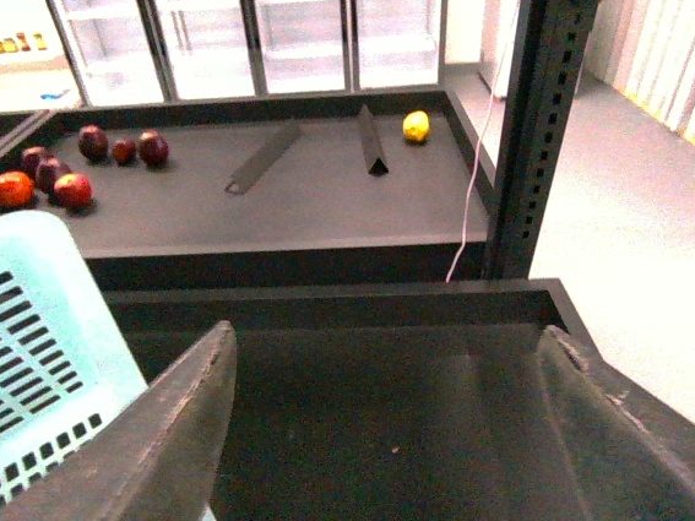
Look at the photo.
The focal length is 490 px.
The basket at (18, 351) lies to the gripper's left.
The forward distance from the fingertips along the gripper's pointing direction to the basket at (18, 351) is 19.1 centimeters.
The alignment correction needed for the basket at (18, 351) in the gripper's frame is 25.0 centimeters to the left and 18.7 centimeters down.
